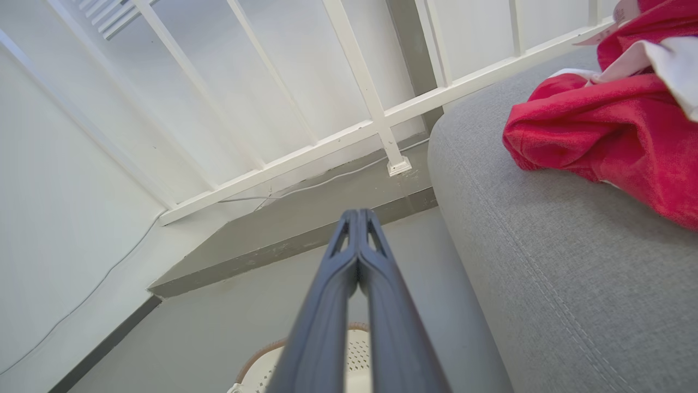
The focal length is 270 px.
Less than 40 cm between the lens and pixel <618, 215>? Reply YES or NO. YES
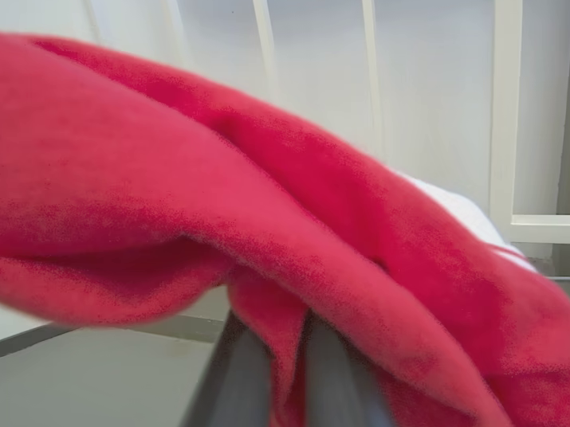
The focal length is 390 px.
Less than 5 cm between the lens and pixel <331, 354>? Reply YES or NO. NO
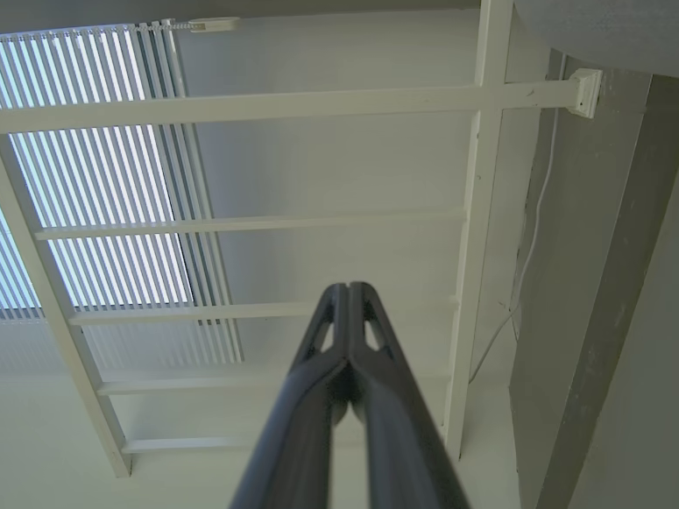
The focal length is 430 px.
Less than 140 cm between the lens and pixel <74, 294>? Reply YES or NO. YES
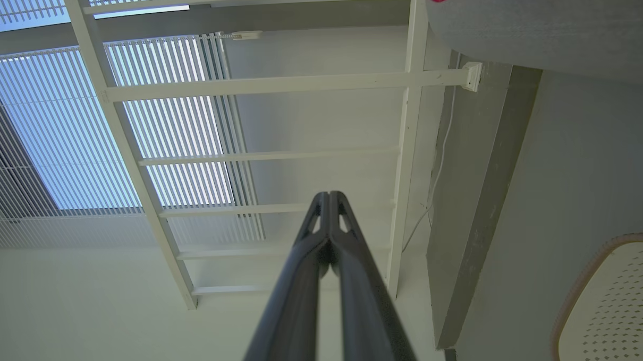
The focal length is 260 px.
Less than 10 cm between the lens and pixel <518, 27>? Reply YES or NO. NO
